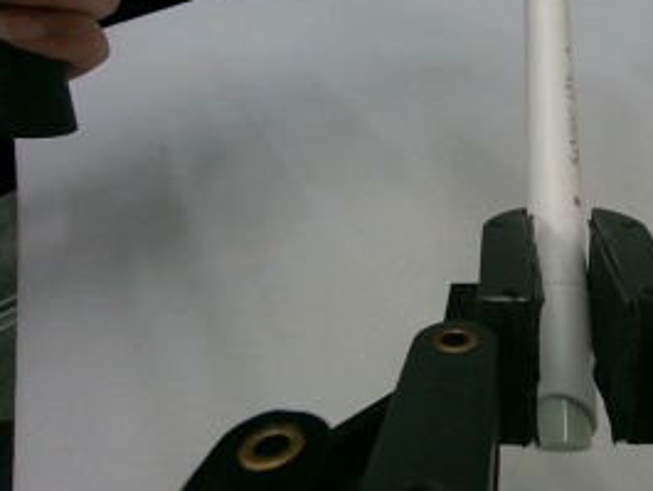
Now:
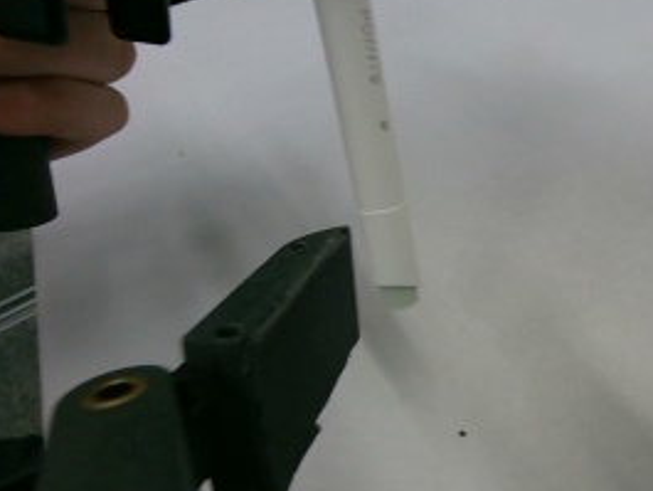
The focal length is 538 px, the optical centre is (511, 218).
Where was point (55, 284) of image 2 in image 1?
[36, 264]
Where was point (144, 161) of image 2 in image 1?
[129, 151]
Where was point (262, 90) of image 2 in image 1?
[246, 85]
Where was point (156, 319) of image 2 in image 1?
[127, 297]
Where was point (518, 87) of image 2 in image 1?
[487, 85]
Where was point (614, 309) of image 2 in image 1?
hidden
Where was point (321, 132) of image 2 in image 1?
[297, 125]
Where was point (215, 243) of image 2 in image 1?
[188, 227]
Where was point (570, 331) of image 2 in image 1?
hidden
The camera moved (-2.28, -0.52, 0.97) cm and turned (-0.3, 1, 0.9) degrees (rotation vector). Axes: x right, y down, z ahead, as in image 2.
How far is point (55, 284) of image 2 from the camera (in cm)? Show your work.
Match in image 1: (36, 264)
Lens distortion: small
With the camera's turn undone = (36, 264) rotated by (0.3, -1, -0.9) degrees = (20, 270)
Parallax in x = 20 - 55 = -35 px
Pixels from centre = 20 - 511 = -491 px
Depth = (focal length * move right - pixels from centre * move ahead) / parallax = (538 * (-2.28) - (-491) * 0.97) / (-35) = (-1226.64 - (-476.27)) / (-35) = -750.37 / (-35) = 21.4 cm
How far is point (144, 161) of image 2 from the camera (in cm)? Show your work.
Match in image 1: (129, 151)
Lens distortion: small
With the camera's turn undone = (129, 151) rotated by (0.3, -1, -0.9) degrees = (113, 153)
Parallax in x = 113 - 144 = -31 px
Pixels from centre = 113 - 511 = -398 px
Depth = (focal length * move right - pixels from centre * move ahead) / parallax = (538 * (-2.28) - (-398) * 0.97) / (-31) = (-1226.64 - (-386.06)) / (-31) = -840.58 / (-31) = 27.1 cm
